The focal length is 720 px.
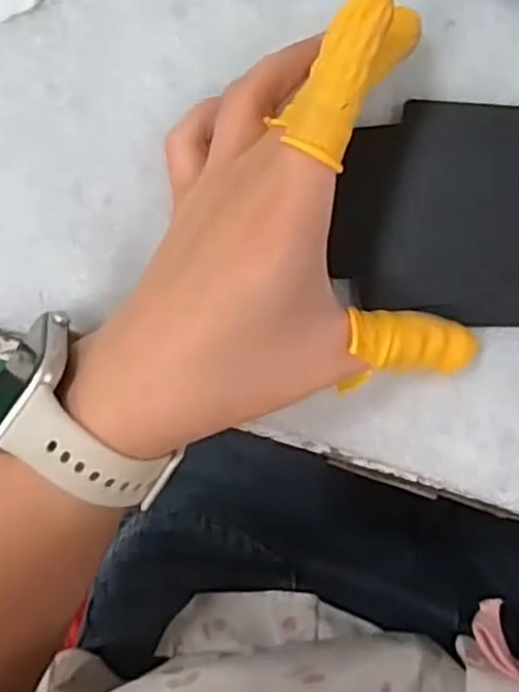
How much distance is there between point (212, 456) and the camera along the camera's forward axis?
435mm

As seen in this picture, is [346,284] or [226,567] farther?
[226,567]

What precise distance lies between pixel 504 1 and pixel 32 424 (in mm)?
213

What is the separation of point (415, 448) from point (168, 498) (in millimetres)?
215

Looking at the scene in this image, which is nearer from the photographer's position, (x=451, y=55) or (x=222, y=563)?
(x=451, y=55)

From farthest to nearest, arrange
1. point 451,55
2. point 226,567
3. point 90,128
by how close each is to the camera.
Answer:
point 226,567, point 90,128, point 451,55

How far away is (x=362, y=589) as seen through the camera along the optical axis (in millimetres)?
405

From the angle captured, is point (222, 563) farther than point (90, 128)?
Yes

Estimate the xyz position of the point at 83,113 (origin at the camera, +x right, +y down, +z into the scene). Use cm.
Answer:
(-6.9, -9.0, 26.8)

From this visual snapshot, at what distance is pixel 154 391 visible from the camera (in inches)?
8.29

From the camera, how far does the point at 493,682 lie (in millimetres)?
273

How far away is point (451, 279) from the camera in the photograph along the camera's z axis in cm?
25.2

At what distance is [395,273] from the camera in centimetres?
25.1

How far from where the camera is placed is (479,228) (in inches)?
9.84

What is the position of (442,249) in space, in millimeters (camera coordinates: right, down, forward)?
(64, -34, 251)

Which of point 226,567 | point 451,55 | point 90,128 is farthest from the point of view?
point 226,567

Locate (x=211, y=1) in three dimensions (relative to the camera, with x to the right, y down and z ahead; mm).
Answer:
(-18, -132, 257)

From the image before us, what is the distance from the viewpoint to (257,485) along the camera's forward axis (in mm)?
421

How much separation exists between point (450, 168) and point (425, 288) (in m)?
0.04

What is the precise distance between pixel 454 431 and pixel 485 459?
0.01m

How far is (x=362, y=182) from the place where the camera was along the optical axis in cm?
24.9

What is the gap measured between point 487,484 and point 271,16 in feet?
0.61
